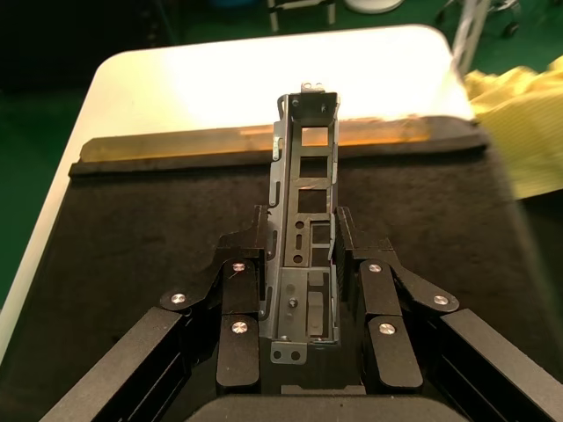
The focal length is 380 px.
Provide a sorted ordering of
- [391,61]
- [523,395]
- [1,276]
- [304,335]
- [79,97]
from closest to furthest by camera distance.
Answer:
[523,395] → [304,335] → [391,61] → [1,276] → [79,97]

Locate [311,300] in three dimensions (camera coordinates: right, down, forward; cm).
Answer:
(1.1, 3.1, 13.4)

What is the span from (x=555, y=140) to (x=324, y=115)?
44.3 cm

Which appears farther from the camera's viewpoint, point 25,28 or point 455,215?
point 25,28

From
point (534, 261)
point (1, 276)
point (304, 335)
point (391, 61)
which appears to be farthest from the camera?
point (1, 276)

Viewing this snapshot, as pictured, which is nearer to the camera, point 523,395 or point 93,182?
point 523,395

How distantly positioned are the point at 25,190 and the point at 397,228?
181.1 centimetres

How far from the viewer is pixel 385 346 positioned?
0.081m

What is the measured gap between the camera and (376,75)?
574 mm

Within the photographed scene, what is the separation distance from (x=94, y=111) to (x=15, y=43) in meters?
1.609

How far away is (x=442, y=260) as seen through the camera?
381 millimetres

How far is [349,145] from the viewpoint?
1.528 feet

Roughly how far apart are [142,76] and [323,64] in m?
0.291

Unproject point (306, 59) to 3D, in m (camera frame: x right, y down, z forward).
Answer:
(0.040, -0.239, 0.605)

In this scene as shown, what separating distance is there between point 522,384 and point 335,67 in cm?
57.7

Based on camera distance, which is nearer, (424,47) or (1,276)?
(424,47)

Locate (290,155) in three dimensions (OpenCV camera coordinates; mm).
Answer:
(4, -23, 160)

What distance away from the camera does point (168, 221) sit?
17.11 inches

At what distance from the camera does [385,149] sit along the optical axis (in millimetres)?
457

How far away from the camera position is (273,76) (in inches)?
23.15

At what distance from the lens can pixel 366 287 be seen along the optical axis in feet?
0.327

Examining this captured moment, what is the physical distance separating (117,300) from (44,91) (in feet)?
7.013

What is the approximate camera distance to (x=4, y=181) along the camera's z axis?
1737mm
